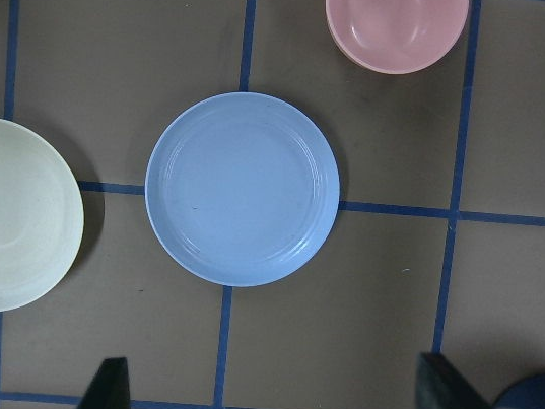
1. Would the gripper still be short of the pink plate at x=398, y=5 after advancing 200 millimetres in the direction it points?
yes
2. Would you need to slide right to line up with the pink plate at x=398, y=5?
yes
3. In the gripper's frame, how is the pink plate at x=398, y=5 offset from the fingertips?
right: 156 millimetres, up: 217 millimetres and forward: 355 millimetres
